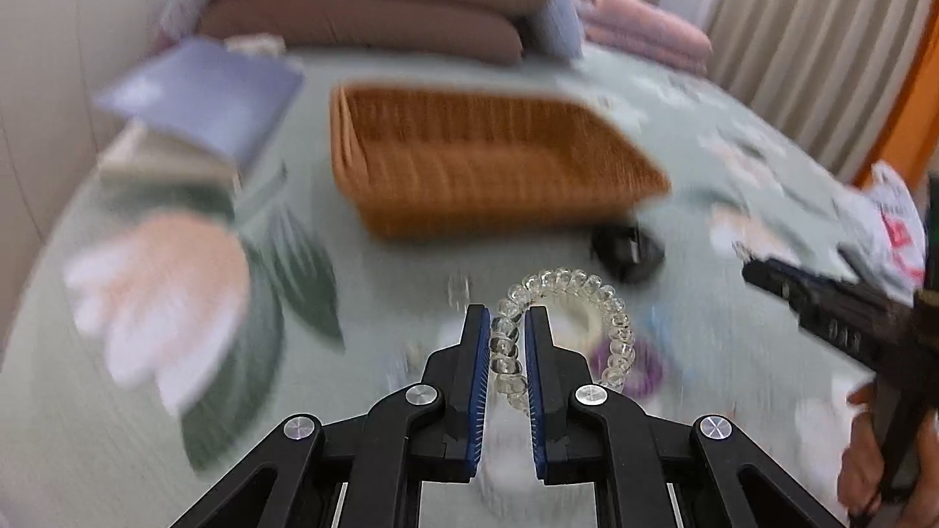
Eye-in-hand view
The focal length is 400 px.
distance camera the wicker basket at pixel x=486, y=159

Estimated at 39.3cm.

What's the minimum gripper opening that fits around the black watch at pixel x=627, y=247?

roughly 6.4cm

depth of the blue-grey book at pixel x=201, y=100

It's about 29.7cm away.

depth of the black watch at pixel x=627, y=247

Close to 30.9cm.

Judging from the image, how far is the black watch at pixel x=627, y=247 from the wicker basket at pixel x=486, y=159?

About 16.5cm, straight-line.

